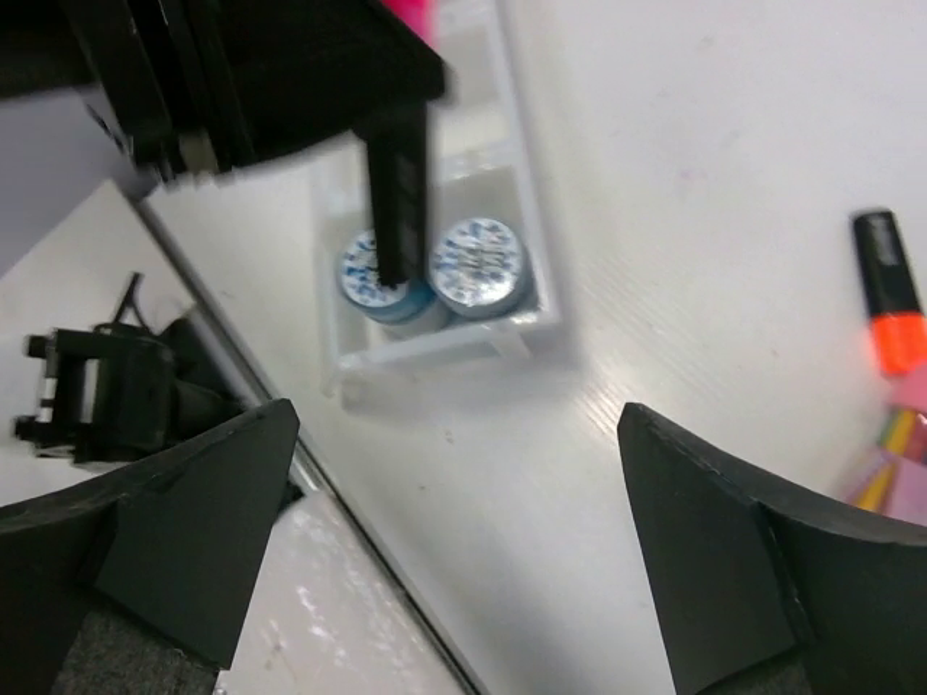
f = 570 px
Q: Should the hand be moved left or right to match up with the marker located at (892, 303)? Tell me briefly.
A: It's right for the marker located at (892, 303).
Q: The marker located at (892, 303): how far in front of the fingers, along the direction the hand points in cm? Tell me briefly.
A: The marker located at (892, 303) is 15.7 cm ahead.
